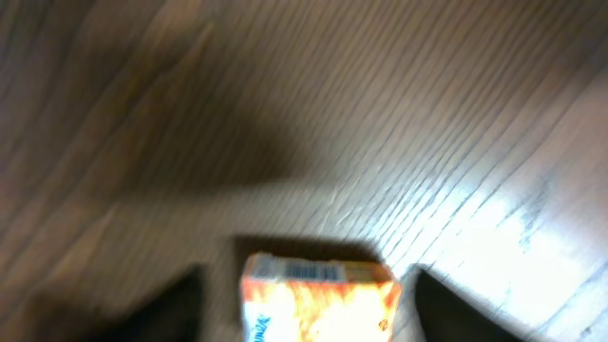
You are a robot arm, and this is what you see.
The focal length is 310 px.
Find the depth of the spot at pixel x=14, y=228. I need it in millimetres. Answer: About 156 mm.
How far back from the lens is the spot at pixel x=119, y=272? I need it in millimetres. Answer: About 161 mm.
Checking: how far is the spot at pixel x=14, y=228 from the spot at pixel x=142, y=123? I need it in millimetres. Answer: About 88 mm.
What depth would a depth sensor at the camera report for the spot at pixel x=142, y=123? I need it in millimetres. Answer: About 147 mm.
